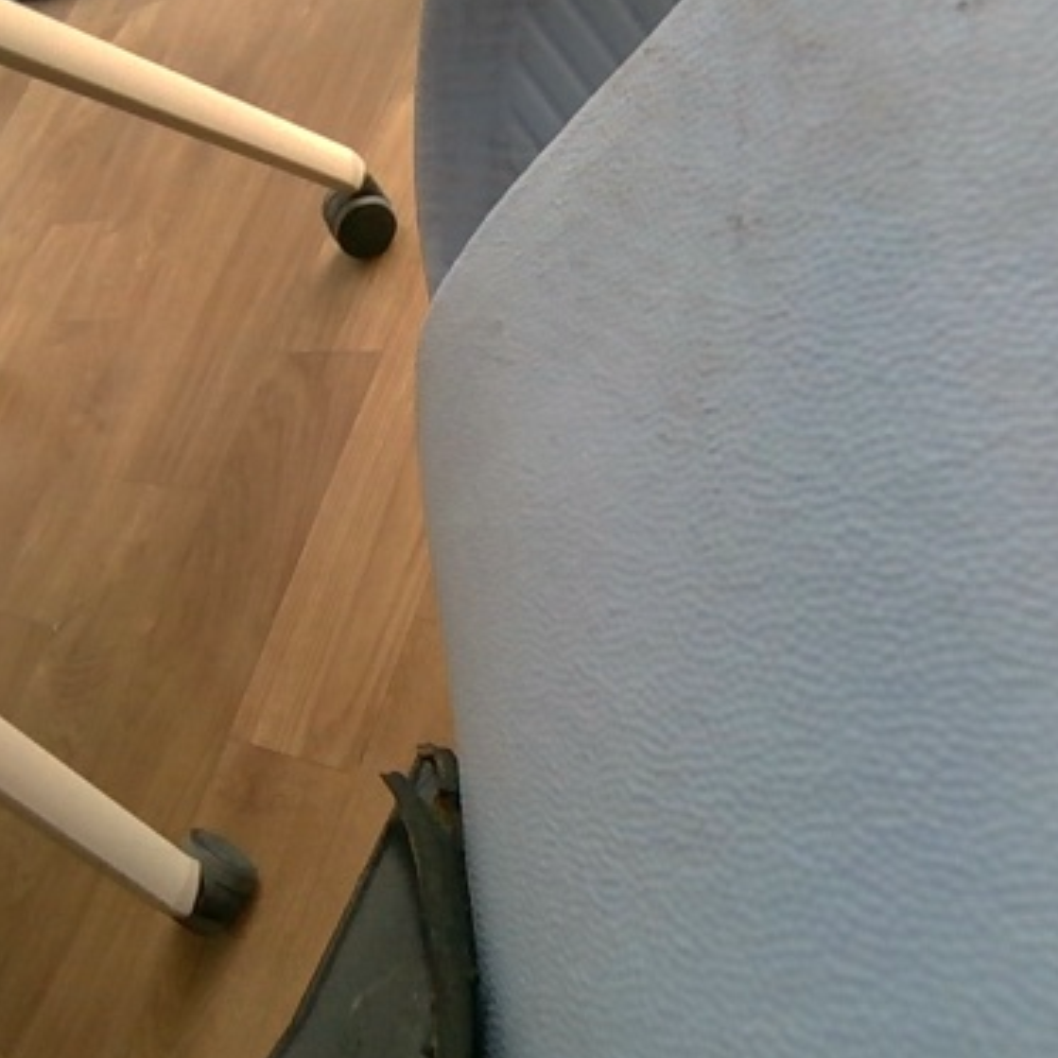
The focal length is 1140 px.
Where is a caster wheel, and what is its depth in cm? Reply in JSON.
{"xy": [364, 222], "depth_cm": 90.3}
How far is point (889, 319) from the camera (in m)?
0.06
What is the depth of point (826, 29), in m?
0.07
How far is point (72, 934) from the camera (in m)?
0.76
